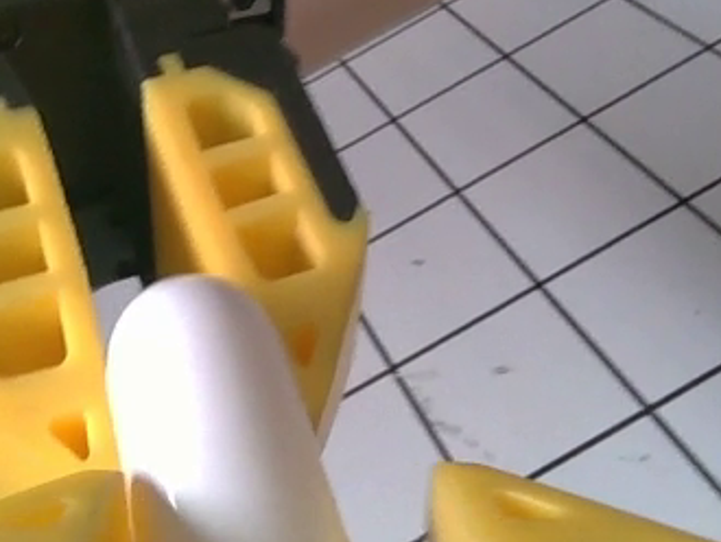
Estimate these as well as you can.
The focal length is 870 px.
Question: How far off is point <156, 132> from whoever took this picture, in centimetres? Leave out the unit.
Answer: 12.6

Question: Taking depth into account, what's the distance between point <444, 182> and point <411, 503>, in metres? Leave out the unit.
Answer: 0.232

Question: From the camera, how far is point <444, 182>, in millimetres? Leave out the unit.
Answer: 608

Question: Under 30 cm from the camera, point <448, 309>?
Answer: no

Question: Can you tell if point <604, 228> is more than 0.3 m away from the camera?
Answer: yes

